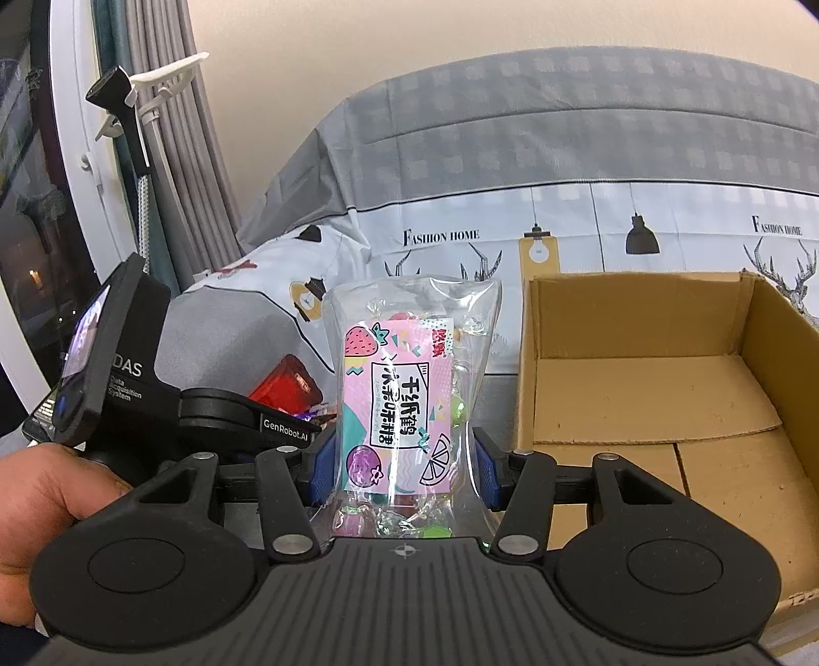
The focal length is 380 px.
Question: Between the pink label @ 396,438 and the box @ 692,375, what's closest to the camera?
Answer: the pink label

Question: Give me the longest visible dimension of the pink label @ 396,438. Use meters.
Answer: approximately 0.055 m

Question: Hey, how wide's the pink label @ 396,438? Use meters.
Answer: approximately 0.034 m

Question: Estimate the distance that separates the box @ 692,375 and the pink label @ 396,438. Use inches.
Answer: approximately 15.3 in

